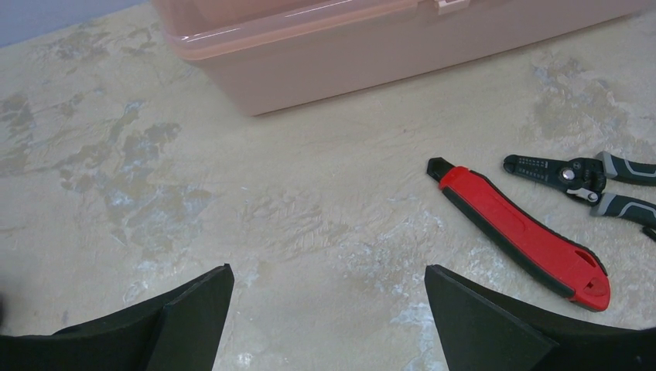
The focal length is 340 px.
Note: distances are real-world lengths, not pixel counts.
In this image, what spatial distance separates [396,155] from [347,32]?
0.376 feet

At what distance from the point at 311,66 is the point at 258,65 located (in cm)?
4.1

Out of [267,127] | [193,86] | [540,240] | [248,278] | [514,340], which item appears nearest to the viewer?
[514,340]

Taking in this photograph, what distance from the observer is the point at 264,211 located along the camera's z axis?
0.30 metres

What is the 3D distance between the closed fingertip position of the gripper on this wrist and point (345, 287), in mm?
133

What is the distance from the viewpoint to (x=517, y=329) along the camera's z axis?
0.08m

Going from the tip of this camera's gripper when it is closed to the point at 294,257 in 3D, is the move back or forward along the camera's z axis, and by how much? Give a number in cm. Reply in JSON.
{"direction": "forward", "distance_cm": 13.6}

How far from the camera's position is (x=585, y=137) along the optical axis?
0.29 metres

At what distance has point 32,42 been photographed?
39.0 cm

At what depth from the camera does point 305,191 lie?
0.983 ft

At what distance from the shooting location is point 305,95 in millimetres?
303

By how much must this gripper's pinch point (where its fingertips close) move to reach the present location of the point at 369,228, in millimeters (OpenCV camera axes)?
(32, -3, 138)

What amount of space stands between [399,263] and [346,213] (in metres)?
0.06

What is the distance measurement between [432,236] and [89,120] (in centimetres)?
36.1

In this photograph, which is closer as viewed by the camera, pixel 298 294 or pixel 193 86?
pixel 298 294

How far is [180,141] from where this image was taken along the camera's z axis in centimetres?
32.8

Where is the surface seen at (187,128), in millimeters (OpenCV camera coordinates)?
(-145, -61, 332)

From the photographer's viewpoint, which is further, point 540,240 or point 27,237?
point 27,237

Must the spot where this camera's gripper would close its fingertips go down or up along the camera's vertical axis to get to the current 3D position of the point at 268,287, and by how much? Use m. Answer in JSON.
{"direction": "down", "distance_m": 0.045}

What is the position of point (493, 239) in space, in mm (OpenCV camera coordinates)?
(126, 39, 264)

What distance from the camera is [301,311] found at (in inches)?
10.56

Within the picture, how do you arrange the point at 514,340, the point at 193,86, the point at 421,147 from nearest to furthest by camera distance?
the point at 514,340
the point at 421,147
the point at 193,86

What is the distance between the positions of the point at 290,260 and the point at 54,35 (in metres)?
0.39

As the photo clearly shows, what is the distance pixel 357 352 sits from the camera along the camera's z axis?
0.26 meters

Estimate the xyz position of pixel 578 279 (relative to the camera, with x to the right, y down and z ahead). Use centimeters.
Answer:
(17.4, 6.4, 23.6)

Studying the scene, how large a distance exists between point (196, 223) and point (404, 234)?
7.21 inches

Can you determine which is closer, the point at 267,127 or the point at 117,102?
the point at 267,127
